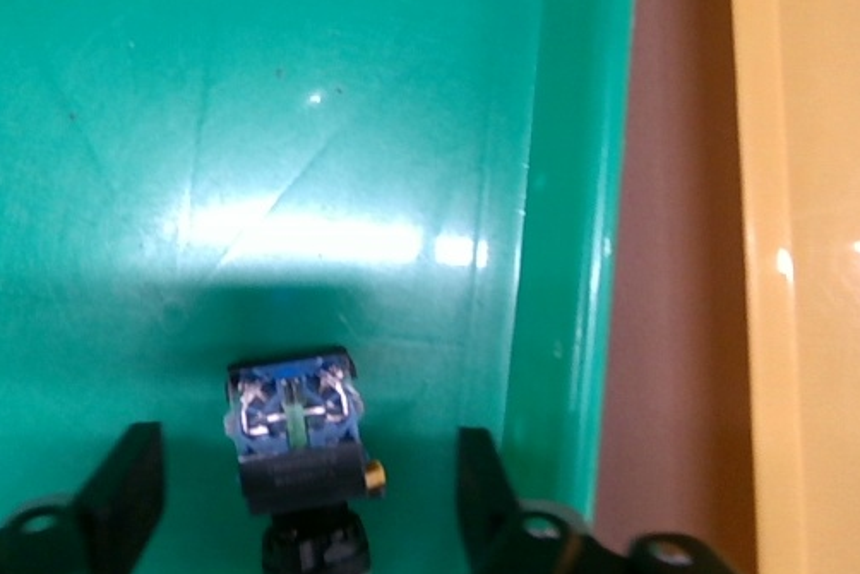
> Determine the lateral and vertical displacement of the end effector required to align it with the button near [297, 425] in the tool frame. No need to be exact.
left 5 millimeters and up 3 millimeters
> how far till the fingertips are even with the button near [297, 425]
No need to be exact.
11 millimeters
